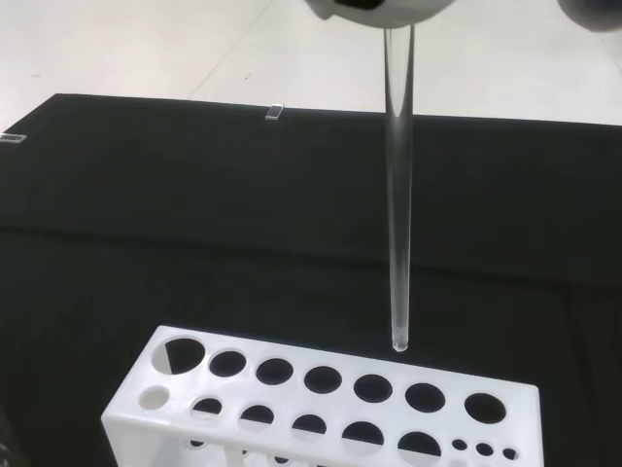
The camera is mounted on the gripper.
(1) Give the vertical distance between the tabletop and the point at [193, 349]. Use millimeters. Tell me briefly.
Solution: Its height is 82 mm.
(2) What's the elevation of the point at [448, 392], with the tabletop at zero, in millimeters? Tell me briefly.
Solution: It's 91 mm up.
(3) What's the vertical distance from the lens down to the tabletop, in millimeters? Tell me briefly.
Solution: It's 351 mm up.
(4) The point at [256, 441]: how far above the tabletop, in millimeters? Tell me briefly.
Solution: It's 91 mm up.
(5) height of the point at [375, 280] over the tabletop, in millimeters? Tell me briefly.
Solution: Its height is 0 mm.
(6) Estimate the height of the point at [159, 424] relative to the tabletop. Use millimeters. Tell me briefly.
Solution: It's 89 mm up.
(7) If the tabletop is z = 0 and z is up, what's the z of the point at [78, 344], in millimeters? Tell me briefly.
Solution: Its height is 0 mm.
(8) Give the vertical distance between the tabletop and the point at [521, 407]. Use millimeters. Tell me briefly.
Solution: It's 92 mm up.
